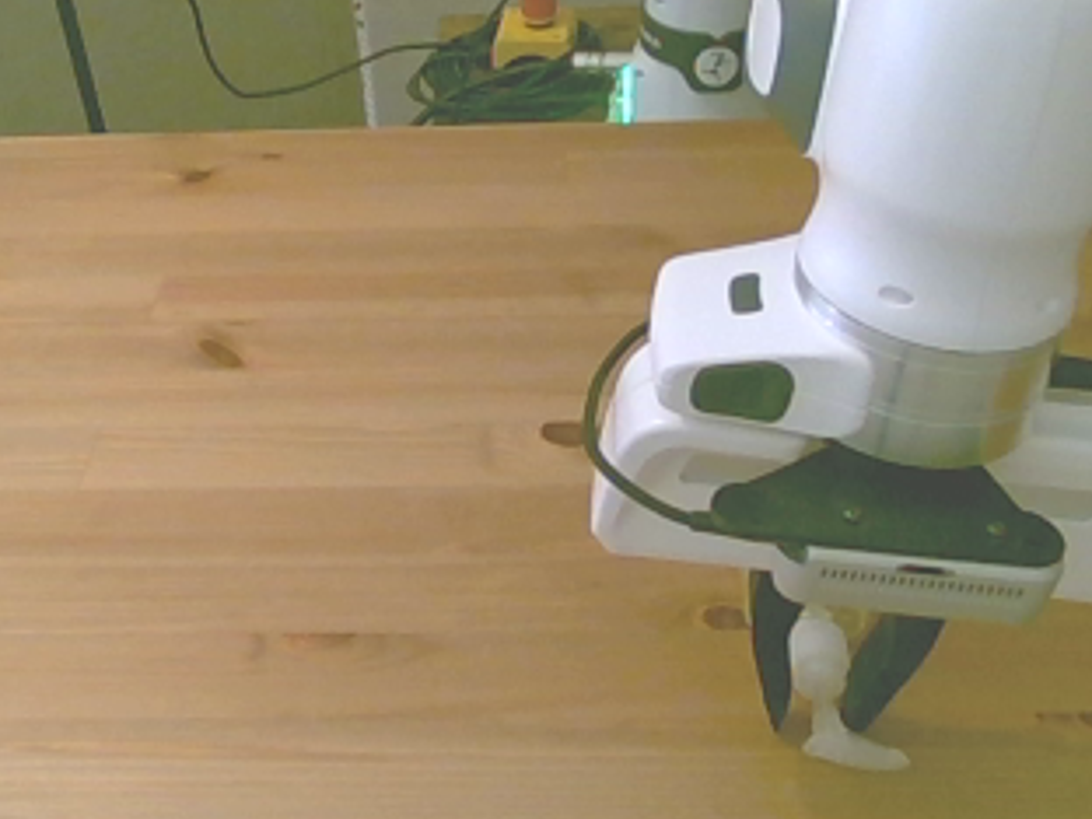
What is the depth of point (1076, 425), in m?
0.453
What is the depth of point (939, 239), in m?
0.392
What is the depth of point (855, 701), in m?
0.543
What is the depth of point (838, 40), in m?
0.422
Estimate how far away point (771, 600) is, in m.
0.510
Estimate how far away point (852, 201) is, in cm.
40.8
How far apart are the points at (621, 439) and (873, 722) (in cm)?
18.0
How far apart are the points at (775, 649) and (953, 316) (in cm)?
18.4
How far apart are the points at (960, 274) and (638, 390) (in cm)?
11.7
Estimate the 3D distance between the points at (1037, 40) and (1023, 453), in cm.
16.1
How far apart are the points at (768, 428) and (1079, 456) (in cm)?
10.5
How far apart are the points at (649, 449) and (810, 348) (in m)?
0.071
